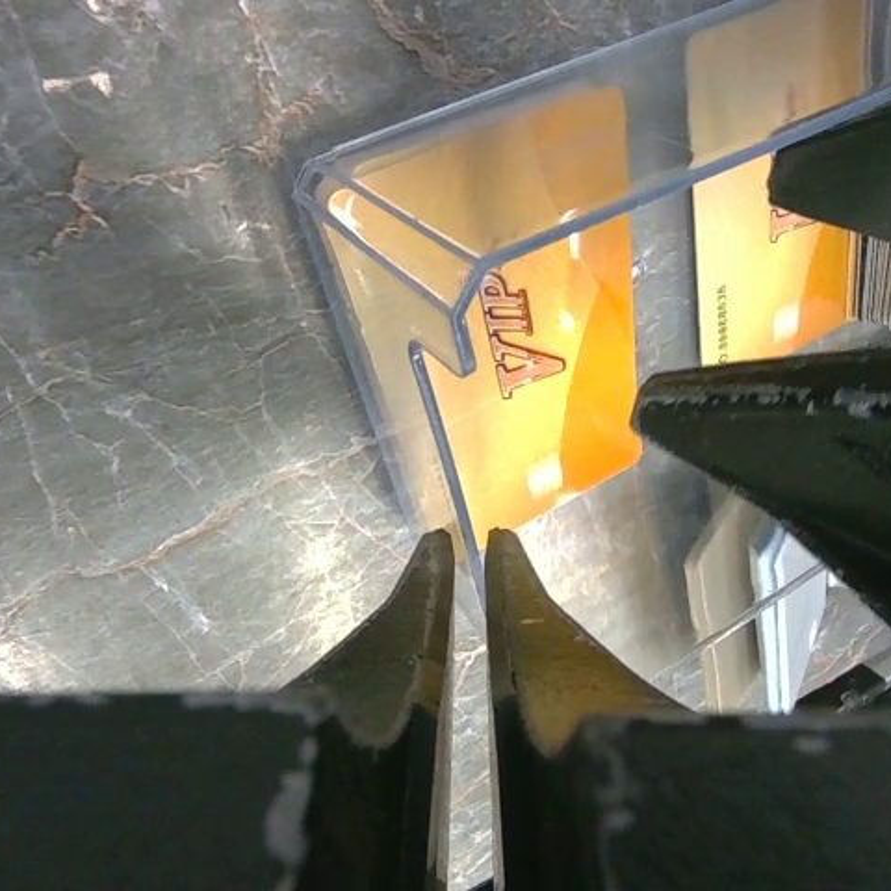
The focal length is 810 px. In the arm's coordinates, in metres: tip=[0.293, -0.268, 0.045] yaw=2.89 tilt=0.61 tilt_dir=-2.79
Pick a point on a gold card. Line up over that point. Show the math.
Gold card: at (778, 64)
Where the gripper would land: (388, 455)
Error right in the image ≈ 0.093 m
Error up in the image ≈ 0.075 m
Image right, in the arm's axes = (cos(yaw), sin(yaw)) = (cos(2.89), sin(2.89)) = (-0.969, 0.249)
Image up, in the arm's axes = (-sin(yaw), cos(yaw)) = (-0.249, -0.969)
Move = error right · image right + error up · image up = 0.093 · (-0.969, 0.249) + 0.075 · (-0.249, -0.969) = (-0.109, -0.050) m
Target = tip + move = (0.293, -0.268) + (-0.109, -0.050) = (0.184, -0.318) m
Distance to move = √((-0.109)² + (-0.050)²) = 0.120 m
Lined up already (within 0.02 m)? 0.120 ≥ 0.02, so no
